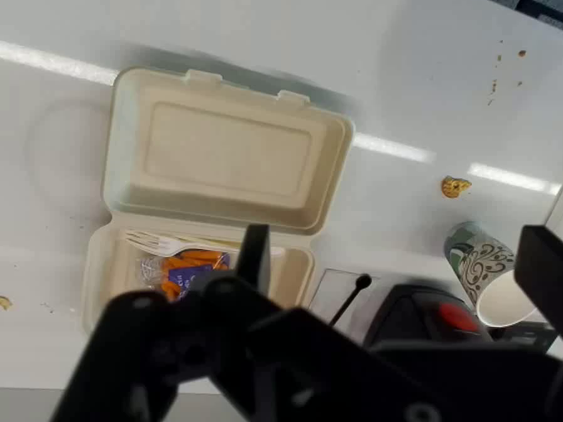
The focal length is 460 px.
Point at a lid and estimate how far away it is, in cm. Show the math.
Position in the image: (227, 152)
Edge pixels: (109, 135), (342, 164)
Span in the image = √((342 - 109)² + (164 - 135)²) = 235 px
True span ≈ 22.7 cm
Distance from the camera = focal length × true span / span in the image = 460 × 22.7 / 235 = 44.4 cm
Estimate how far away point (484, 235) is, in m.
0.549
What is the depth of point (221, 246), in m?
0.496
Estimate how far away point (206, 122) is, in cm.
45.4
